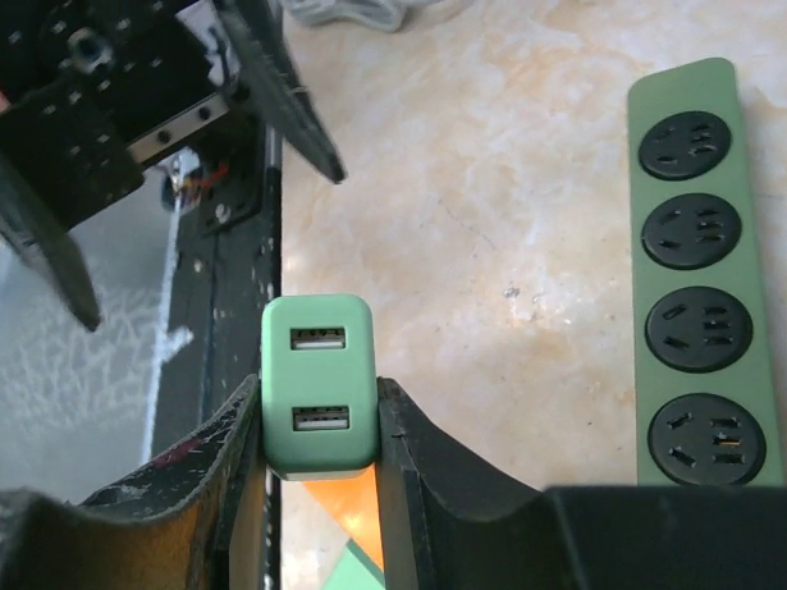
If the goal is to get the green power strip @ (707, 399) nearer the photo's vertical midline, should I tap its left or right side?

Right

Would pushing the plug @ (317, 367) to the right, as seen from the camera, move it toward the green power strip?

Yes

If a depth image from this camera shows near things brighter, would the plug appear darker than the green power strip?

No

